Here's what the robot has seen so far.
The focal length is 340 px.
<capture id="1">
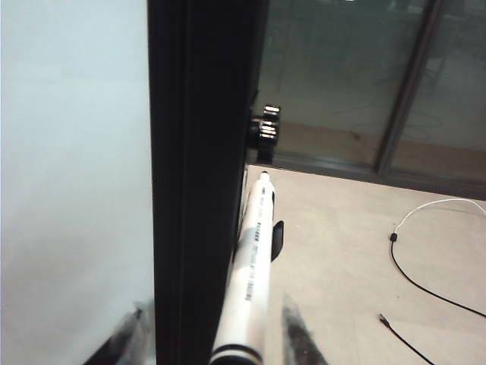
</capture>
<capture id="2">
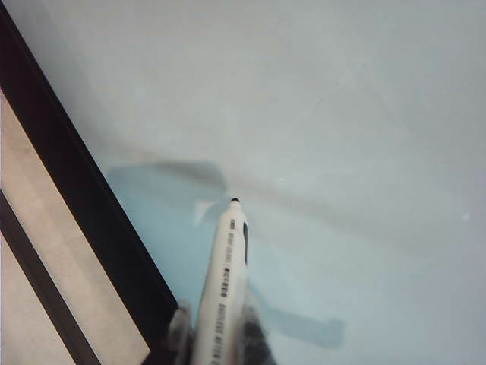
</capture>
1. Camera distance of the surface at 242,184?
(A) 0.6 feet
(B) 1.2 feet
A
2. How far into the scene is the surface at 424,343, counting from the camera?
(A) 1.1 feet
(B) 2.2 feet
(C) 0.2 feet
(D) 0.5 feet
D
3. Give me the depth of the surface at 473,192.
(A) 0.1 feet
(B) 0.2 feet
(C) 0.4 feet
C
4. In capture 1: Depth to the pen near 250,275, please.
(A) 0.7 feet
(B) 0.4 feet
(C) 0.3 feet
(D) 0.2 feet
B
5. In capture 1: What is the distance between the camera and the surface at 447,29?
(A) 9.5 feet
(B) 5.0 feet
B
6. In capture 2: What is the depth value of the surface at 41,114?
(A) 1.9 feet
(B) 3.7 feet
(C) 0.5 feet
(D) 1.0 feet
D
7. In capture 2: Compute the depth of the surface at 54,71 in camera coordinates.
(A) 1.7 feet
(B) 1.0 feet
B
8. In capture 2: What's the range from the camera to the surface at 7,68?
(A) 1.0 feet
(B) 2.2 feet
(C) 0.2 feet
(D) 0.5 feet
A
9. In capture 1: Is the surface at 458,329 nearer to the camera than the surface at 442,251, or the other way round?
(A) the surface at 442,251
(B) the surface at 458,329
B
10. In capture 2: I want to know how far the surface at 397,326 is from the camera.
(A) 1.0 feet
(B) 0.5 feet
B
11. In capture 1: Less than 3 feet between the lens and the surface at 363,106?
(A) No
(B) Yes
A
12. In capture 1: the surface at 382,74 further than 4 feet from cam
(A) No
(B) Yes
B
